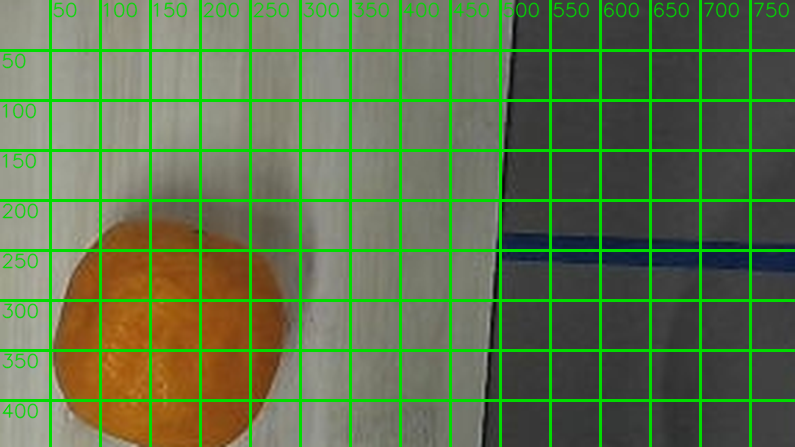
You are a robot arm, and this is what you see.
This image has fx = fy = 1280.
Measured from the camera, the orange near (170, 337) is 389 millimetres away.
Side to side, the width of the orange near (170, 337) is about 70 millimetres.
